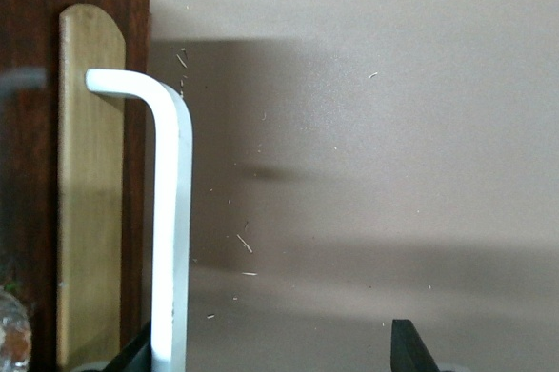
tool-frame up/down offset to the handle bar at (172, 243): Up: 5 centimetres.
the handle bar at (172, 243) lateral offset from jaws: Left: 3 centimetres.
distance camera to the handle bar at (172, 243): 11 centimetres.
